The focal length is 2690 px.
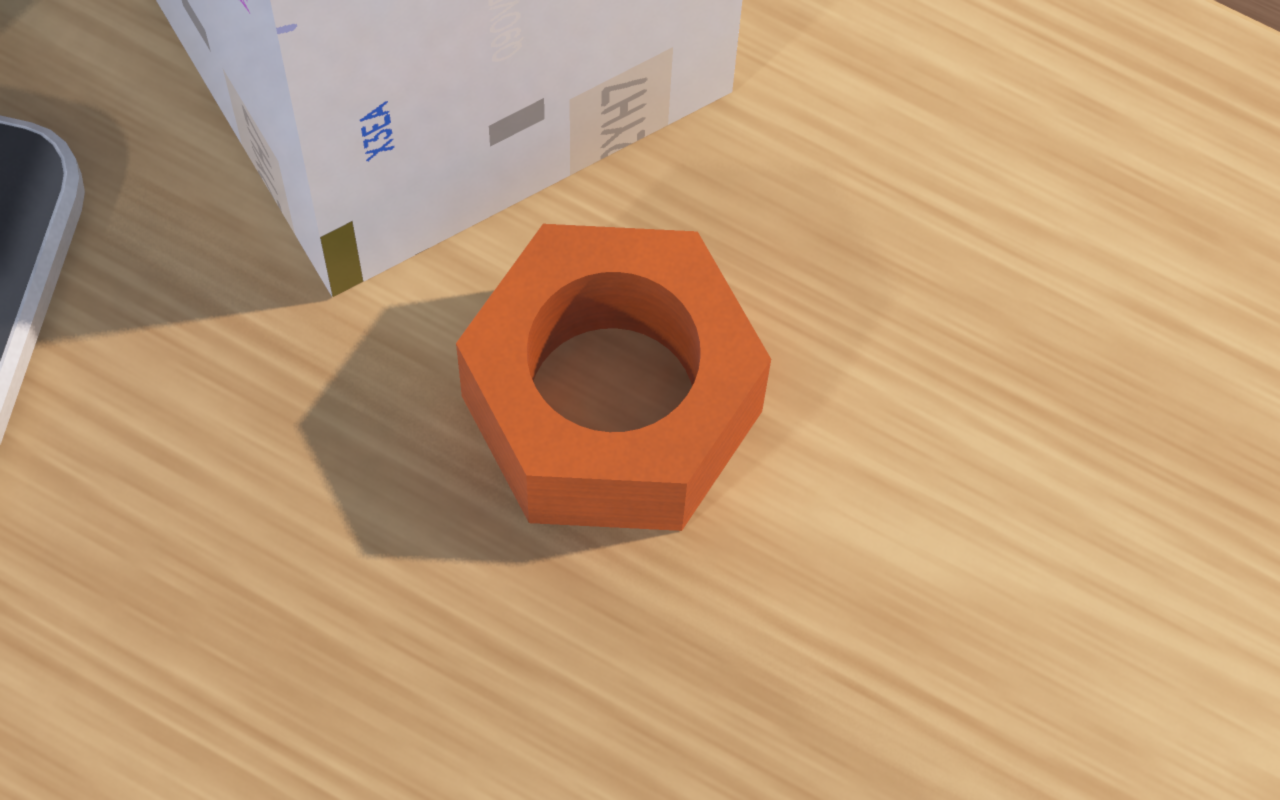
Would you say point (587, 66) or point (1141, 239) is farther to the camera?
point (1141, 239)

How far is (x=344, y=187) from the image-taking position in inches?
14.70

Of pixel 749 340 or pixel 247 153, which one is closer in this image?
pixel 749 340

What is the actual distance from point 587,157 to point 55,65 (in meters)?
0.084

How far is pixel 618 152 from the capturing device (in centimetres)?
41.3

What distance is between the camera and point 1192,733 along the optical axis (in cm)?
38.1

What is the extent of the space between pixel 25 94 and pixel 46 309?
38 millimetres

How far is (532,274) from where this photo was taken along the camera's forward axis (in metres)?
0.383

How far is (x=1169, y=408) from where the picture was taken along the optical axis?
399 mm

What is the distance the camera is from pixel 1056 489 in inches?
15.52

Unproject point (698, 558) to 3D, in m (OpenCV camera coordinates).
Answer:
(0.008, 0.023, 0.389)

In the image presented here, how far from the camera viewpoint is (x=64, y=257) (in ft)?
1.320

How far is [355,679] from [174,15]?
10.6 centimetres

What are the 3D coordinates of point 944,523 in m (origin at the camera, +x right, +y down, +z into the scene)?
(0.044, 0.018, 0.392)

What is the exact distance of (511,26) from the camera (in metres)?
0.359

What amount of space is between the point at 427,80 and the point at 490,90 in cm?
1.5

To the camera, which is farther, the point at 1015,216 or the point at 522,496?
the point at 1015,216

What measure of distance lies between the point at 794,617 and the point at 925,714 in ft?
0.076

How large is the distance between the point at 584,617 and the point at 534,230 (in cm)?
6.2

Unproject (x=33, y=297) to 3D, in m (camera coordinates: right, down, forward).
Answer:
(-0.089, -0.015, 0.394)

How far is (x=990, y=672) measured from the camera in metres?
0.384
